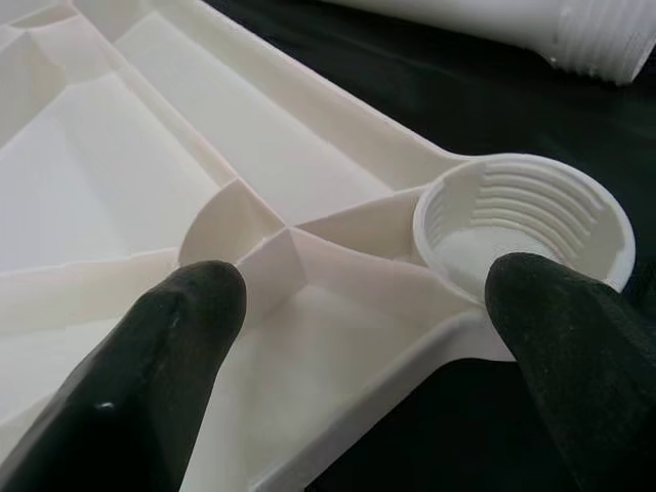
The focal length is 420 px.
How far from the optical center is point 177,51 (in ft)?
0.86

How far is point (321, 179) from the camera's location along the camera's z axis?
179mm

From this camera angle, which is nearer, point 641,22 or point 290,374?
point 290,374

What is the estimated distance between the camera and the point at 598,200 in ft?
0.38

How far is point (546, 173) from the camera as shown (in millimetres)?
121

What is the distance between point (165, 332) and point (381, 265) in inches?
3.03

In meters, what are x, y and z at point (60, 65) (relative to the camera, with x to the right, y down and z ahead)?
(-0.168, -0.112, 0.256)

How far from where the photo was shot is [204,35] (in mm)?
254

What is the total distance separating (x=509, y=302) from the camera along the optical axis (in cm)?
9.1

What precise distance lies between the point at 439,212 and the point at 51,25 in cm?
26.5

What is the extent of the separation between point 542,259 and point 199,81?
0.22 meters

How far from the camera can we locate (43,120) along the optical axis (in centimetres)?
23.8

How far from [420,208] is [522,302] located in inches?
1.86

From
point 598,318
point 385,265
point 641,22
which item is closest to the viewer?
point 598,318

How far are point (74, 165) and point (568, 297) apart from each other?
9.15 inches

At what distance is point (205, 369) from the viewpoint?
0.08 m

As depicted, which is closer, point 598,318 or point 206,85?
point 598,318

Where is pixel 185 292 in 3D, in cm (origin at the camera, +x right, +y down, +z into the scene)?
(-2.7, 0.8, 7.5)

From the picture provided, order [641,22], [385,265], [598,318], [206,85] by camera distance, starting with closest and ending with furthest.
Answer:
[598,318] < [385,265] < [641,22] < [206,85]

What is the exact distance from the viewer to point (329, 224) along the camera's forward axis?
145 millimetres

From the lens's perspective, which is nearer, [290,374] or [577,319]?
[577,319]

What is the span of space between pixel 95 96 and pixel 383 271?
215 millimetres

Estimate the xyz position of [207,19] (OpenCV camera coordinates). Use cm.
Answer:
(-7.4, -13.5, 24.7)
